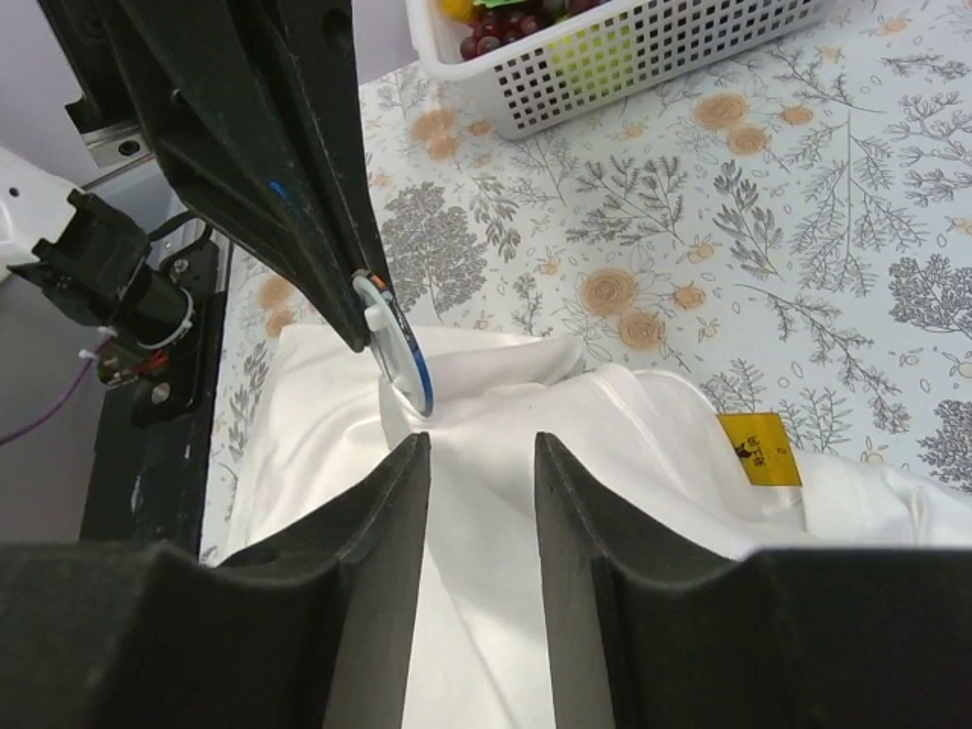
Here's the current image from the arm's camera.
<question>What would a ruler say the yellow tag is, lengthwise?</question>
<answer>37 millimeters</answer>
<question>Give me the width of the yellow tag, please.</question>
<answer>23 millimeters</answer>
